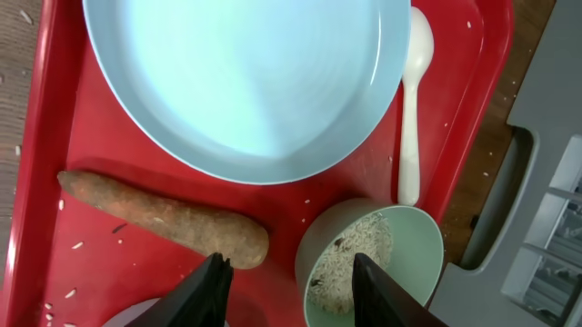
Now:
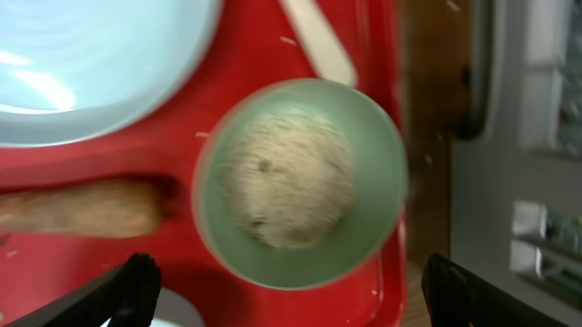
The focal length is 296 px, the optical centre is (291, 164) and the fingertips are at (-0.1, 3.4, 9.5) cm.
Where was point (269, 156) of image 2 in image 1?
[345, 236]
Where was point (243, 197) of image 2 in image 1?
[316, 259]
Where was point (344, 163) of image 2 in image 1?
[384, 255]
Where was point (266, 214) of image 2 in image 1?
[324, 279]
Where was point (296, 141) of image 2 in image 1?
[366, 231]
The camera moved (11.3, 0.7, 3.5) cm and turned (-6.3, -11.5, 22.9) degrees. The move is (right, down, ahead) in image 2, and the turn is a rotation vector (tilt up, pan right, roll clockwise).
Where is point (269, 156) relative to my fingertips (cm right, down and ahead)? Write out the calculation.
Same point in image 1: (345, 236)
Lens distortion: small
Without the rotation = (345, 236) rotated by (6.3, 11.5, -22.9) degrees = (426, 167)
Shift in x = 426 − 269 = 157 px
Pixels from centre = 426 − 291 = 135 px
Depth = (focal length × move right − pixels from centre × move ahead) ÷ shift = (296 × 11.3 − 135 × 3.5) ÷ 157 = (3344.8 − 472.5) ÷ 157 = 2872.3 ÷ 157 = 18.3 cm
Right of the camera = (x − centre x) × depth ÷ focal length = (269 − 291) × 18.3 ÷ 296 = -1.4 cm
Down from the camera = (y − centre y) × depth ÷ focal length = (156 − 164) × 18.3 ÷ 296 = -0.5 cm
Offset = (right, down, depth) − fingertips = (-1.4, -0.5, 18.3) − (-0.1, 3.4, 9.5) = (-1.3, -3.9, 8.8) cm
Would the fingertips close on that exact spot? no
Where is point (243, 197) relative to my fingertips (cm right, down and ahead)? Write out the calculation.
Same point in image 1: (316, 259)
Lens distortion: small
Without the rotation = (316, 259) rotated by (6.3, 11.5, -22.9) degrees = (405, 199)
Shift in x = 405 − 243 = 162 px
Pixels from centre = 405 − 291 = 114 px
Depth = (focal length × move right − pixels from centre × move ahead) ÷ shift = (296 × 11.3 − 114 × 3.5) ÷ 162 = (3344.8 − 399) ÷ 162 = 2945.8 ÷ 162 = 18.2 cm
Right of the camera = (x − centre x) × depth ÷ focal length = (243 − 291) × 18.2 ÷ 296 = -3.0 cm
Down from the camera = (y − centre y) × depth ÷ focal length = (197 − 164) × 18.2 ÷ 296 = 2.0 cm
Offset = (right, down, depth) − fingertips = (-3.0, 2.0, 18.2) − (-0.1, 3.4, 9.5) = (-2.9, -1.4, 8.7) cm
Would the fingertips close on that exact spot? no
